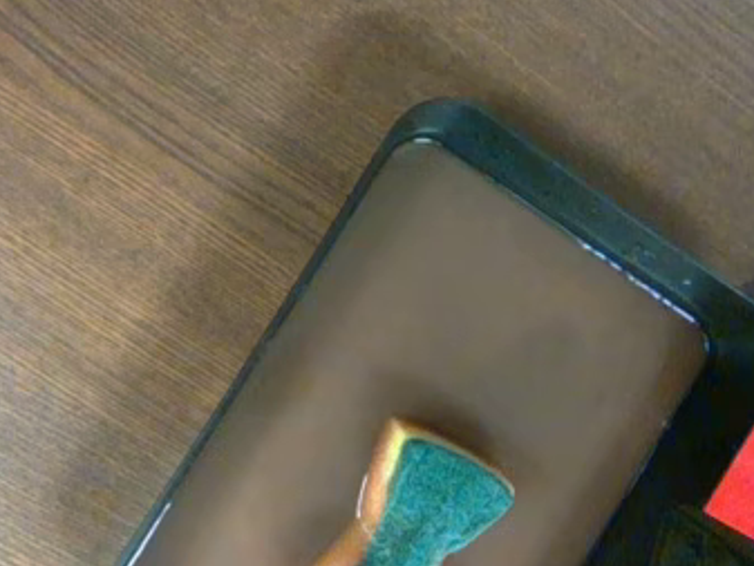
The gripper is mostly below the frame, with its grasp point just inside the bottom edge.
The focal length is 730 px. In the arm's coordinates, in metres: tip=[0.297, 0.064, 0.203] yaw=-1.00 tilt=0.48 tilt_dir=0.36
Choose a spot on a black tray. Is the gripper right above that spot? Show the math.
Black tray: at (714, 417)
Going straight down, the gripper lands at: (248, 380)
Gap right in the picture ≈ 0.202 m
Gap up in the picture ≈ -0.015 m
Picture right, in the arm's axes = (cos(yaw), sin(yaw)) = (cos(-1.00), sin(-1.00)) = (0.540, -0.841)
Picture up, in the arm's axes = (-sin(yaw), cos(yaw)) = (0.841, 0.540)
Move = gap right × picture right + gap up × picture up = 0.202 × (0.540, -0.841) + (-0.015) × (0.841, 0.540) = (0.096, -0.178) m
Target = tip + move = (0.297, 0.064) + (0.096, -0.178) = (0.393, -0.114) m
Length of the move = √(0.096² + (-0.178)²) = 0.202 m
Lined up (within 0.02 m)? 0.202 ≥ 0.02, so no
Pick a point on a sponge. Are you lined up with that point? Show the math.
Sponge: at (437, 495)
Going straight down, the gripper lands at: (248, 380)
Gap right in the picture ≈ 0.072 m
Gap up in the picture ≈ -0.043 m
Picture right, in the arm's axes = (cos(yaw), sin(yaw)) = (cos(-1.00), sin(-1.00)) = (0.540, -0.841)
Picture up, in the arm's axes = (-sin(yaw), cos(yaw)) = (0.841, 0.540)
Move = gap right × picture right + gap up × picture up = 0.072 × (0.540, -0.841) + (-0.043) × (0.841, 0.540) = (0.003, -0.084) m
Target = tip + move = (0.297, 0.064) + (0.003, -0.084) = (0.300, -0.020) m
Length of the move = √(0.003² + (-0.084)²) = 0.084 m
Lined up (within 0.02 m)? 0.084 ≥ 0.02, so no
